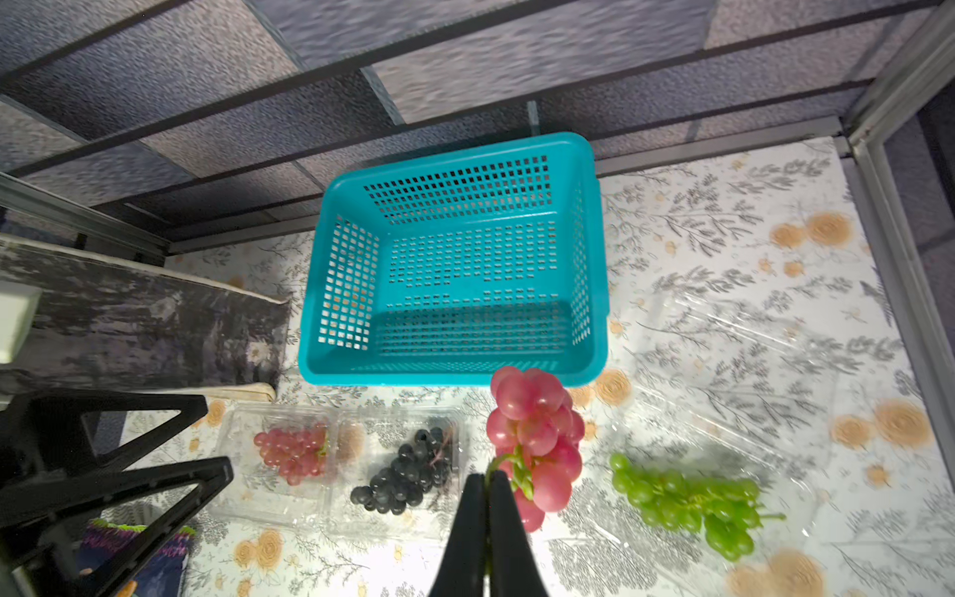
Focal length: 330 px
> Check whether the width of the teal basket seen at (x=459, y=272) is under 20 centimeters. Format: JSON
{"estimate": false}
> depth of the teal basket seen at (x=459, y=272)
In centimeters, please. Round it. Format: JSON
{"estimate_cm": 49}
